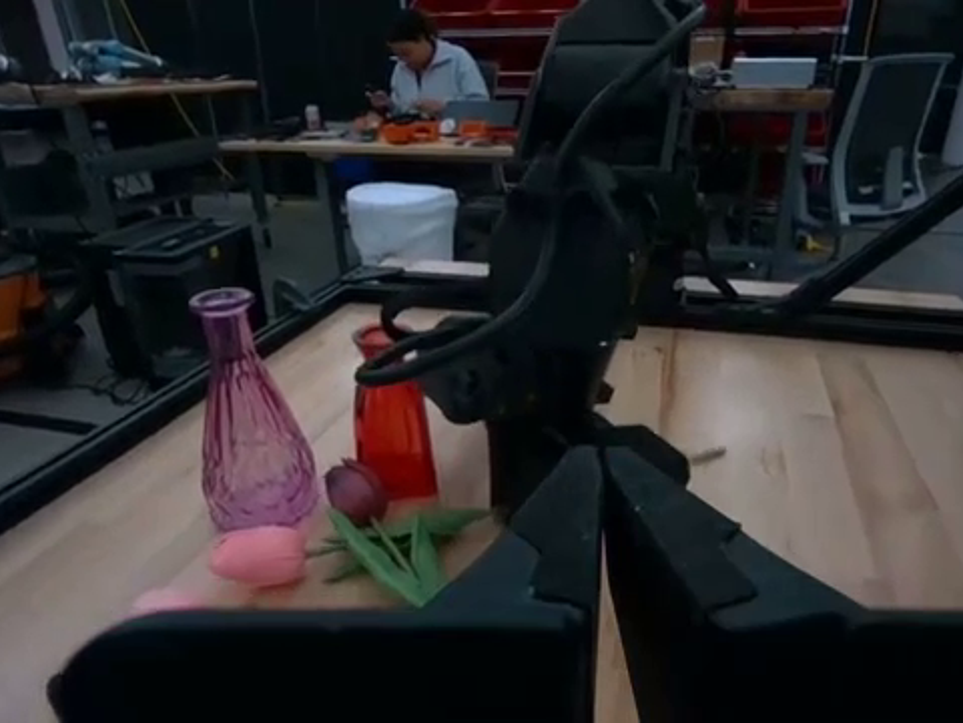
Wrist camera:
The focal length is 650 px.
For the red vase at (392, 424) to reach the leaf at (374, 559), which vertical direction in the image does it need to move?
down

To get the pink vase at (257, 458) to the horizontal middle of the wrist-camera image, which way does it need to be moved sideways?
right

In terms of horizontal position, does the leaf at (374, 559) sit left of the gripper?
Yes

Which way should the gripper move sideways to get away from the red vase at (392, 424), left or right?
right

In the direction the gripper is pointing, would moving 64 centimetres take the fingertips beyond the red vase at (392, 424)?
Yes

